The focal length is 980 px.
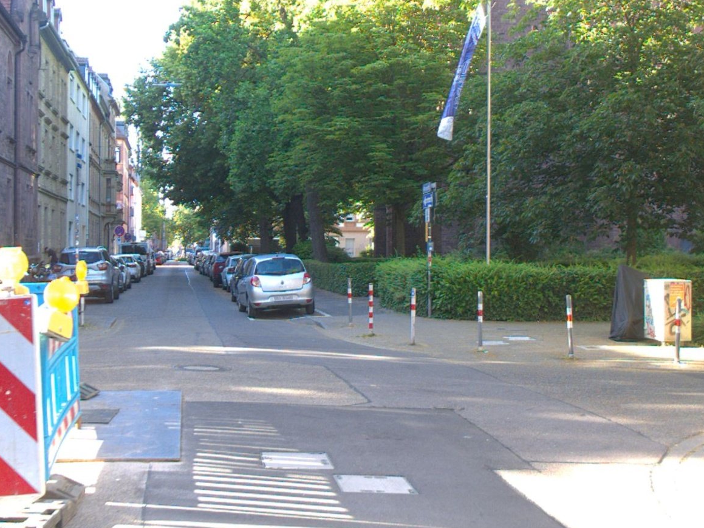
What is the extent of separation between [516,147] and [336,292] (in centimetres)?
1132

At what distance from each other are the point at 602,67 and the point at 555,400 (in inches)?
606

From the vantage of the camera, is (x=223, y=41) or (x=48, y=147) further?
(x=48, y=147)

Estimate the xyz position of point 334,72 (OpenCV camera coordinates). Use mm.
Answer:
(-593, -6171, 33042)

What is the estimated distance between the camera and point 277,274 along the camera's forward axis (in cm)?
2425

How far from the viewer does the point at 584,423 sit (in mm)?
9257

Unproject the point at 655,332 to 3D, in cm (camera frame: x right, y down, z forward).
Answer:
(530, 114, 1762)

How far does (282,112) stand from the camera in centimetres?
3817

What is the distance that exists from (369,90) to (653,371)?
59.9 ft

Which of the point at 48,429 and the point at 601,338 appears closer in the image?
the point at 48,429

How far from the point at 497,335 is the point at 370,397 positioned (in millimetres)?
8822

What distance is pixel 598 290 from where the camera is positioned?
21.9m

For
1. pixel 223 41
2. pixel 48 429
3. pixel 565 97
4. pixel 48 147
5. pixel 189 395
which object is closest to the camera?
pixel 48 429

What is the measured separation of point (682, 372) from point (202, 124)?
4173 cm

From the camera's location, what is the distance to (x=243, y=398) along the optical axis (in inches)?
382

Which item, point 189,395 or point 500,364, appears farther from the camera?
point 500,364

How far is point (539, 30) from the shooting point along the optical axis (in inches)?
1023

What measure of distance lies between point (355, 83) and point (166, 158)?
34.2 meters

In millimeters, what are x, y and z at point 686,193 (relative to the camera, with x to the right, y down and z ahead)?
(8179, -1646, 24602)

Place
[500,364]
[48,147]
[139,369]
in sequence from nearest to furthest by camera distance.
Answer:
1. [139,369]
2. [500,364]
3. [48,147]

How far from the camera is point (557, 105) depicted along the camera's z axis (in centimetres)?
2818

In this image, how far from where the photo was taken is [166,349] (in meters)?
14.7

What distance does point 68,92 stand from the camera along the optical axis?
5492 centimetres
